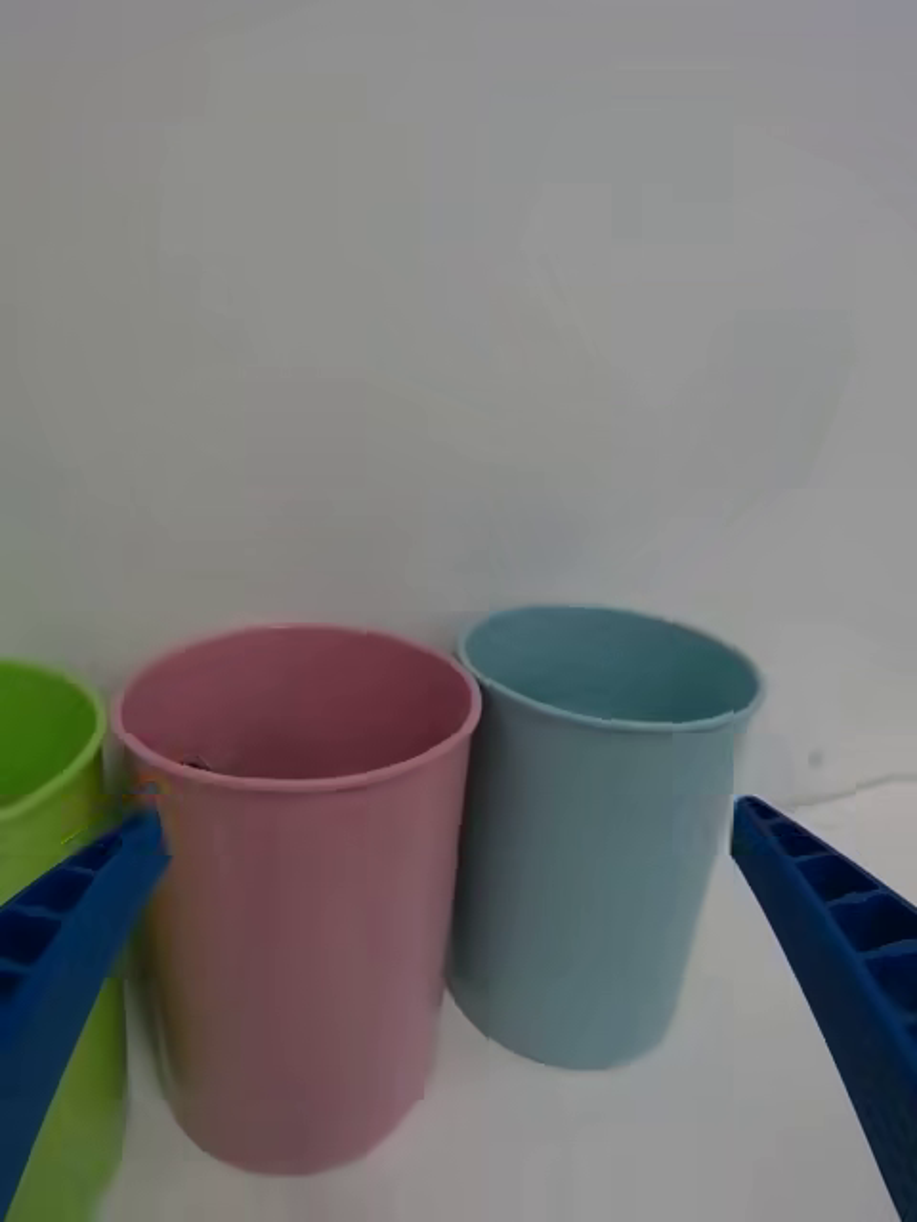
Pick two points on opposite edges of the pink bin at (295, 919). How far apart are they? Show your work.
True size ≈ 26.4 cm
Opposite edges: (237, 1167), (308, 627)
Apparent size = √((308 - 237)² + (1167 - 627)²) = 545 px
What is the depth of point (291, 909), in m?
0.295
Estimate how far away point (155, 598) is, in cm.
40.3
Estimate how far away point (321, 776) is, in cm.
43.7
